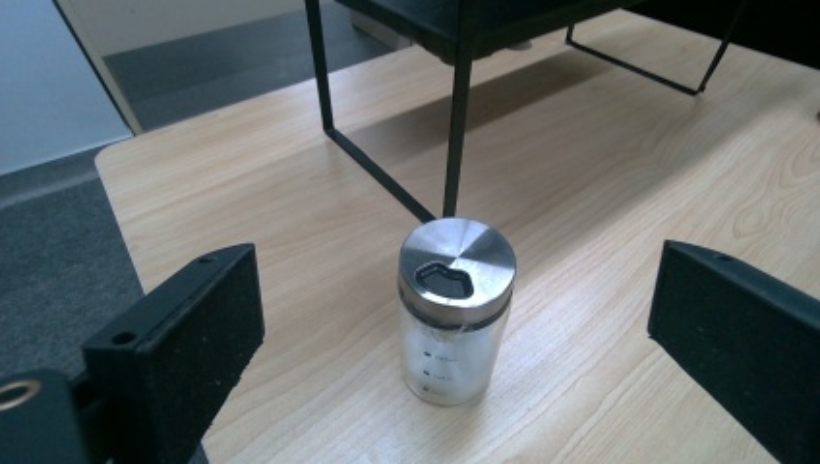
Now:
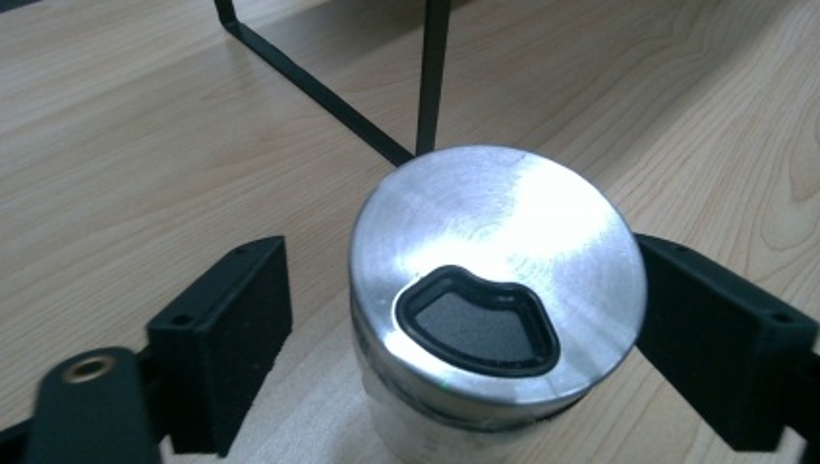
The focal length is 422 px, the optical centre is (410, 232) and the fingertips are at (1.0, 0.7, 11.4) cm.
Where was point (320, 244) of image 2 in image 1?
[378, 273]
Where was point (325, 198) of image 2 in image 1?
[383, 246]
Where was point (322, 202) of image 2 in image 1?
[380, 248]
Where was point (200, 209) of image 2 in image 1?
[302, 247]
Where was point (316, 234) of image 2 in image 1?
[376, 267]
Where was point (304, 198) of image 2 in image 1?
[369, 245]
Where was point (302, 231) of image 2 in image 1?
[367, 265]
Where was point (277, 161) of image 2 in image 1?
[353, 222]
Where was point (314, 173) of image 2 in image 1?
[376, 230]
